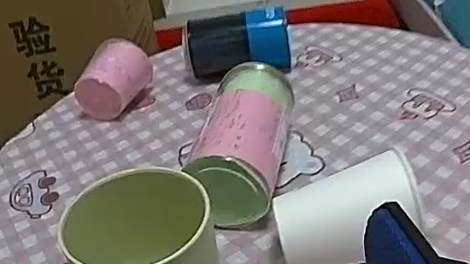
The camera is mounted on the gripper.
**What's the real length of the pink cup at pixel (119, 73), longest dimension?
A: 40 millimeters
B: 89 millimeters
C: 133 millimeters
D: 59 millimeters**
B

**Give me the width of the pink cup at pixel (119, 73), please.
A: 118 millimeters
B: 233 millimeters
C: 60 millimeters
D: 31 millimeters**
C

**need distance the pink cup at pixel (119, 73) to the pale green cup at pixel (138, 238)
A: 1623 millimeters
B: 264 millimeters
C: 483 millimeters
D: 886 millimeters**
B

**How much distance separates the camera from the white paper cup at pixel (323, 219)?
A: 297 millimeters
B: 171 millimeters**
A

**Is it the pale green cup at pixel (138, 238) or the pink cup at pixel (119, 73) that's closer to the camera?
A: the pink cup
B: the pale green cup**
B

